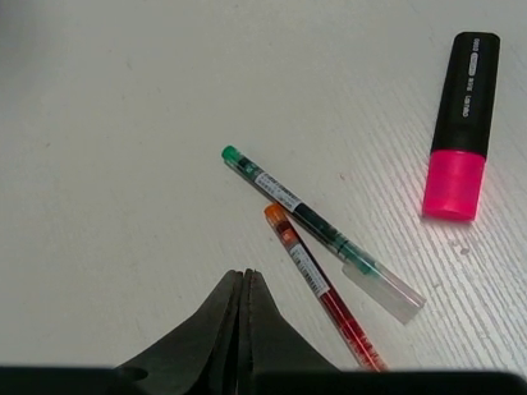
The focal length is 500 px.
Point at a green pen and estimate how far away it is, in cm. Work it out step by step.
Pixel: (362, 269)
Edge pixels: (221, 154), (415, 312)
Apparent size = √((415 - 221)² + (312 - 154)²) = 250 px
Physical size ≈ 14.1 cm
Distance from the camera = focal length · physical size / apparent size = 500 · 14.1 / 250 = 28.2 cm
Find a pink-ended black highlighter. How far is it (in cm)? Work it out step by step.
Pixel: (467, 99)
Edge pixels: (437, 121), (488, 129)
Apparent size = √((488 - 437)² + (129 - 121)²) = 52 px
Physical size ≈ 2.6 cm
Distance from the camera = focal length · physical size / apparent size = 500 · 2.6 / 52 = 25.0 cm
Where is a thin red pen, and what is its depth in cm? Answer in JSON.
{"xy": [306, 262], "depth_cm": 27.0}
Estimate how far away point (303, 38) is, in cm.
31.0
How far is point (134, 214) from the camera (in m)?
0.311
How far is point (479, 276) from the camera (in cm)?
24.8
